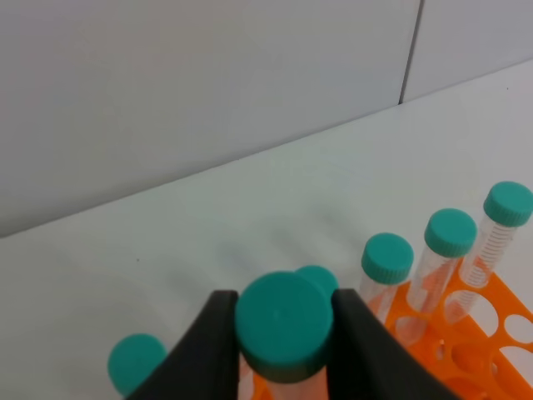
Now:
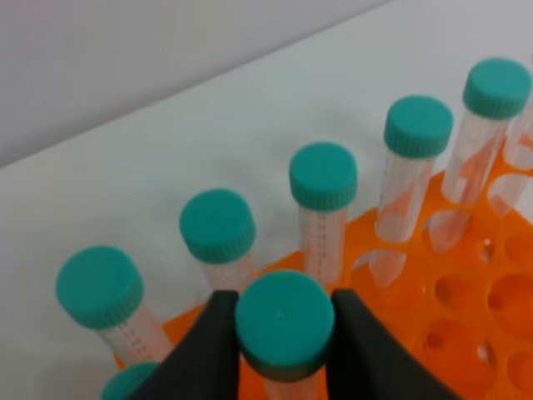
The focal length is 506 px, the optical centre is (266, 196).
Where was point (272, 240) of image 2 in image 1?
hidden
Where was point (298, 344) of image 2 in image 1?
moved
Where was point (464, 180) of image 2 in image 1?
[425, 292]
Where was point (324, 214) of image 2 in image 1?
hidden
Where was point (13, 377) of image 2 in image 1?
out of view
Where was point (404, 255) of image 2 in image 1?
hidden
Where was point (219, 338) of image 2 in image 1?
on the gripper
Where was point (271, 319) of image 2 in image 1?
moved
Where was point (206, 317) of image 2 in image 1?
on the gripper
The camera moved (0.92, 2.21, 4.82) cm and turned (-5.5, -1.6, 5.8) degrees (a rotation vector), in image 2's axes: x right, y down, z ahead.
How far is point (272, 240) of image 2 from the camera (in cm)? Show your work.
Match in image 1: hidden, so can't triangulate
Depth by eye ≈ 28.0 cm
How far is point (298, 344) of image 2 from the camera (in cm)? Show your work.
Match in image 1: it moved, so can't triangulate
Depth by eye ≈ 9.8 cm
